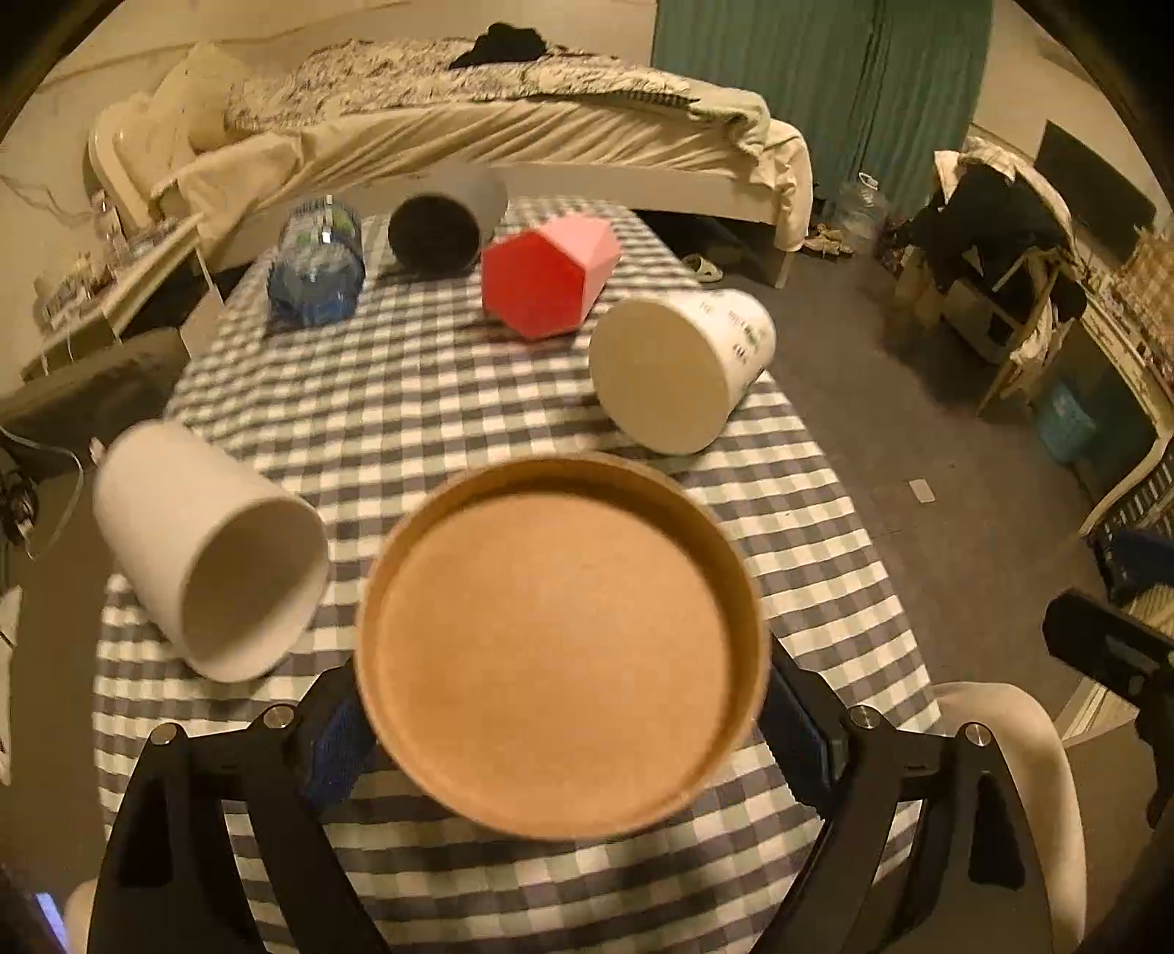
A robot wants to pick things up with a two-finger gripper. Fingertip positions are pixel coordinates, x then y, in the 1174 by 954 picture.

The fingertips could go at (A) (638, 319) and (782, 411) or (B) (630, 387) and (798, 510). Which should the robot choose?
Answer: A

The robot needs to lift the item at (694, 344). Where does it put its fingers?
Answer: [[585, 327], [741, 422]]

